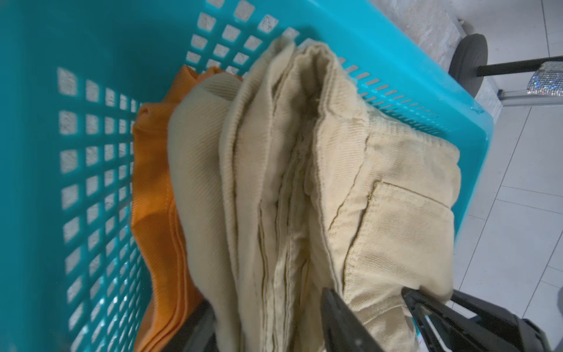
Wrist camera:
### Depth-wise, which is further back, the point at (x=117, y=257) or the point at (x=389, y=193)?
Comparing the point at (x=117, y=257) with the point at (x=389, y=193), the object at greater depth is the point at (x=389, y=193).

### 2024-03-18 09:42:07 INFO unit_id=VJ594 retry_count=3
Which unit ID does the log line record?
VJ594

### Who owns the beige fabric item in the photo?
Can't tell from the photo

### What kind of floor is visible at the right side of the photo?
Light-coloured tiles

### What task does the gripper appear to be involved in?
Handling clothes or fabric in a basket

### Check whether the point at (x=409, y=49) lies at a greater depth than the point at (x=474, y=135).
No

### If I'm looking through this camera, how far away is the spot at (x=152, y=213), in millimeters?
The depth of the spot at (x=152, y=213) is 126 mm.

